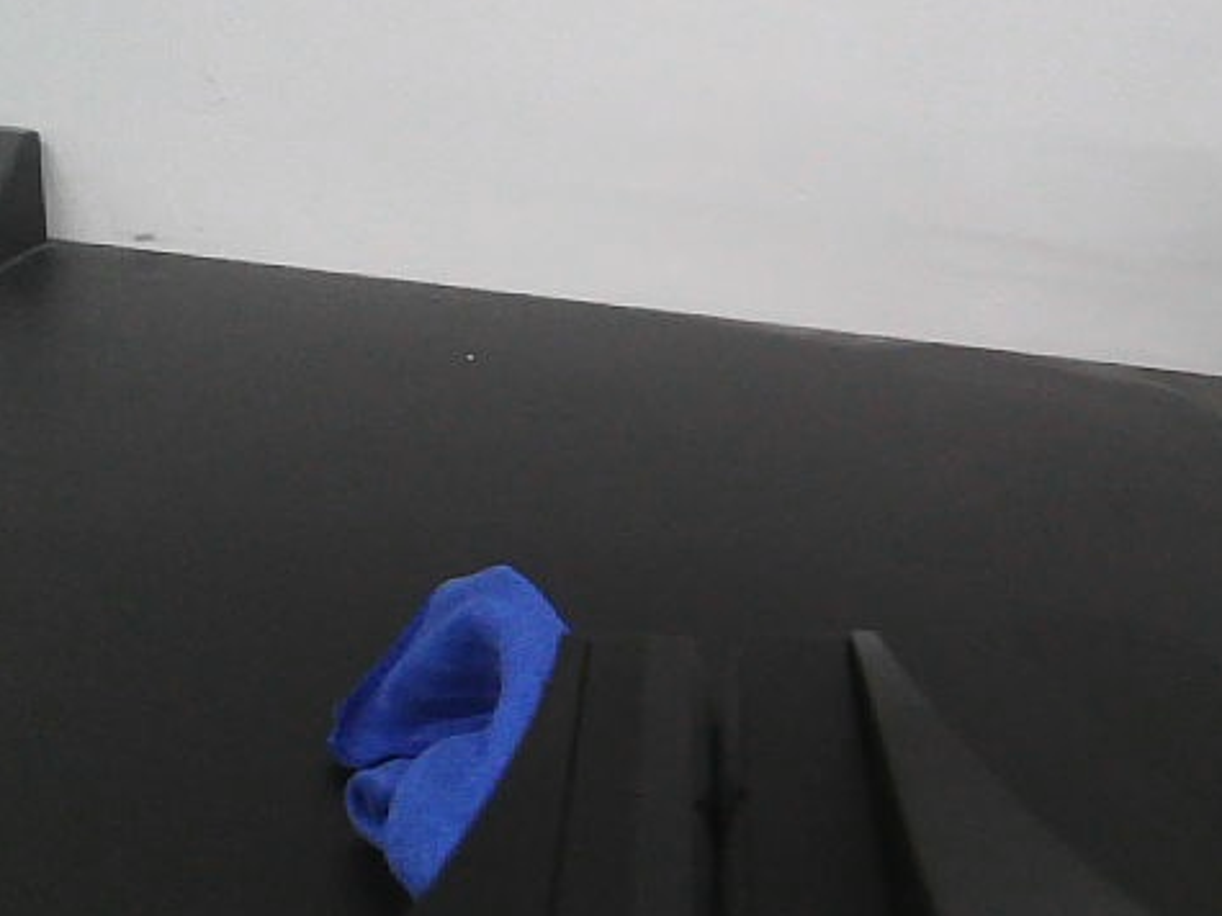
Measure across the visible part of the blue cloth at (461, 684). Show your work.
Actual span: about 8.2 cm
Edge pixels: (359, 832), (532, 583)
Apparent span = sqrt((532 - 359)^2 + (832 - 583)^2) = 303 px
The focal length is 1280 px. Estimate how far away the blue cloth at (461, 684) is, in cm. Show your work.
Depth = focal length * actual span / apparent span = 1280 * 8.2 / 303 = 34.6 cm
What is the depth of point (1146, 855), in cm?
40.6
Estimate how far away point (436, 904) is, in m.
0.081
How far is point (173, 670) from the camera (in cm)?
42.4
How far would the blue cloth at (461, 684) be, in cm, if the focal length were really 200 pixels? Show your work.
Depth = focal length * actual span / apparent span = 200 * 8.2 / 303 = 5.4 cm
